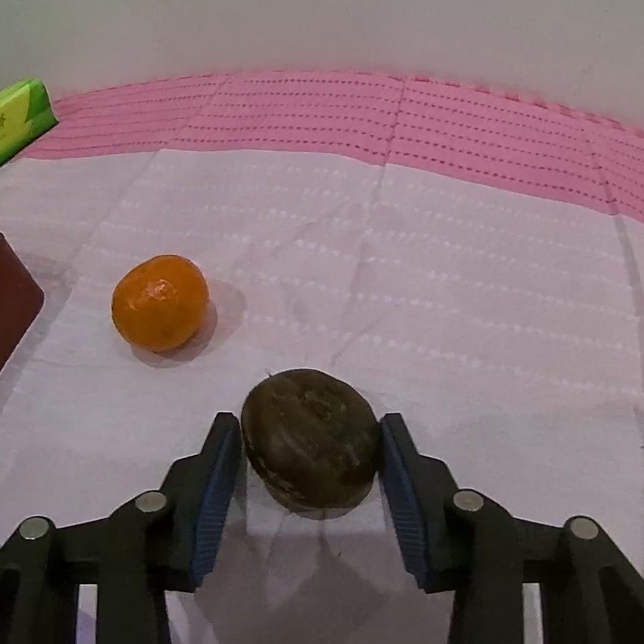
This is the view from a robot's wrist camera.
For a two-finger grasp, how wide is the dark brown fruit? 3.5 cm
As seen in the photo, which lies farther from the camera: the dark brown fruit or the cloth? the cloth
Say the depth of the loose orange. 13.0 cm
